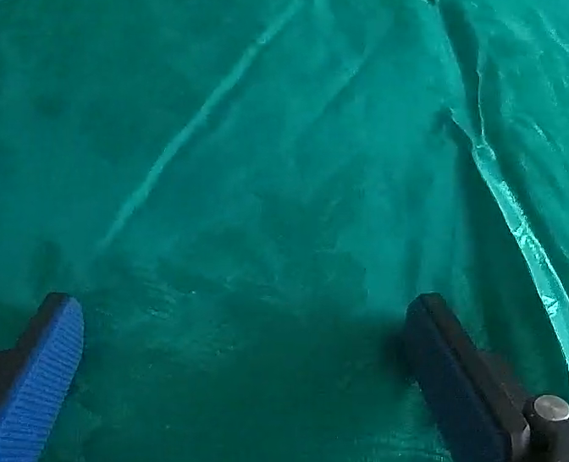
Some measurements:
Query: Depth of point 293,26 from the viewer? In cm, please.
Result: It's about 18.5 cm away.
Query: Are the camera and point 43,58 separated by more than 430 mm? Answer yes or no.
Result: No
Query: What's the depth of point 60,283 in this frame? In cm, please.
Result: Depth: 12.5 cm.
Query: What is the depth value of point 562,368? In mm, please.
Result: The depth is 112 mm.
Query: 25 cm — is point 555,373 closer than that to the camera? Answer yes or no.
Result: Yes
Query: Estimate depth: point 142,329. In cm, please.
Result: Looks like 12.0 cm.
